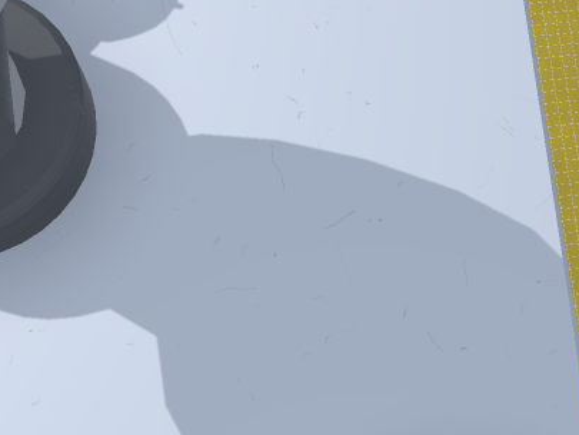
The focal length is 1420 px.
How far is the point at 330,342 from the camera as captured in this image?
567 mm

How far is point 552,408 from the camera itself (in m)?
0.56

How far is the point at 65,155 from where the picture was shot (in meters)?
0.56

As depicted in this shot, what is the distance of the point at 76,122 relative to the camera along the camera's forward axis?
56.6 cm

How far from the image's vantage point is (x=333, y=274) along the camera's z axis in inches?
22.67

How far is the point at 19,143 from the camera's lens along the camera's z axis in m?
0.56

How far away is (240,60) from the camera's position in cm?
60.6

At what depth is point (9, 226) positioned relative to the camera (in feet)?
1.84
